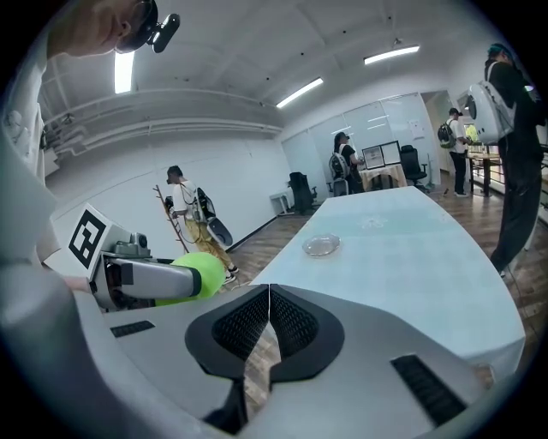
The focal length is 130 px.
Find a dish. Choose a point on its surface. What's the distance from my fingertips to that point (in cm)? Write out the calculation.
Where the fingertips would meet: pixel (265, 280), depth ≈ 10.7 cm
Dish: pixel (321, 245), depth ≈ 52.5 cm
Forward = object depth - fingertip depth = 52.5 - 10.7 = 41.8 cm
Right of the fingertips ≈ 21.1 cm
Down from the fingertips ≈ 5.8 cm
Total distance = sqrt(forward^2 + right^2 + down^2) = sqrt(41.8^2 + 21.1^2 + 5.8^2) = 47.2 cm
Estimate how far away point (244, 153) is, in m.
3.233
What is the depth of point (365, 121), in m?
2.507
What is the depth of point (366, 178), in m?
2.448
